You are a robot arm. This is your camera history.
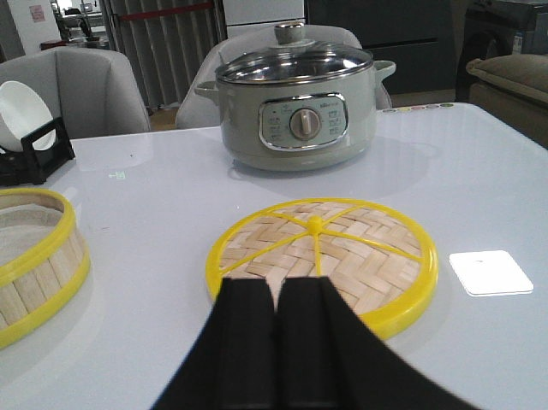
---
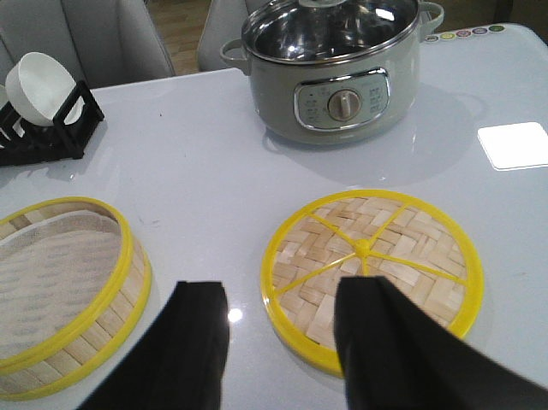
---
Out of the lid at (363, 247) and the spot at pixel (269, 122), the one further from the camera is the spot at pixel (269, 122).
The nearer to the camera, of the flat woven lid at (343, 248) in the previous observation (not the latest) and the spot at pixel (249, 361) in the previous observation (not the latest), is the spot at pixel (249, 361) in the previous observation (not the latest).
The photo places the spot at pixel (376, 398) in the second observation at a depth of 0.071 metres.
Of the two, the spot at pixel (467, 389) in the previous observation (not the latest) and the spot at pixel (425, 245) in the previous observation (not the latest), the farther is the spot at pixel (425, 245) in the previous observation (not the latest).
